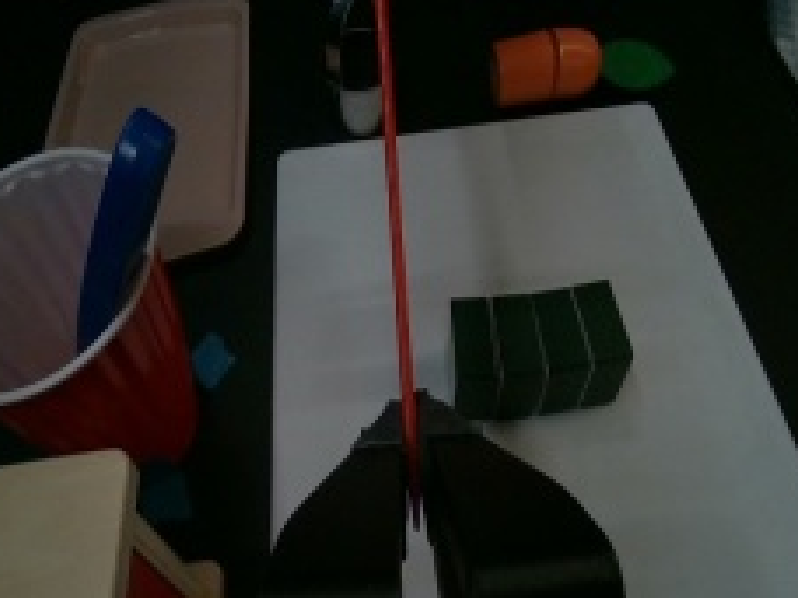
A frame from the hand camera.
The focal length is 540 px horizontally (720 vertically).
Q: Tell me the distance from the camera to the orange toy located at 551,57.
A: roughly 374 mm
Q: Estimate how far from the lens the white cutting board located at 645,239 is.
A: roughly 337 mm
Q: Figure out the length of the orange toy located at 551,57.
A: roughly 76 mm
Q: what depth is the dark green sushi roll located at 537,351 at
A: roughly 264 mm
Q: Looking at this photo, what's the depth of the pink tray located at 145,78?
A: roughly 431 mm
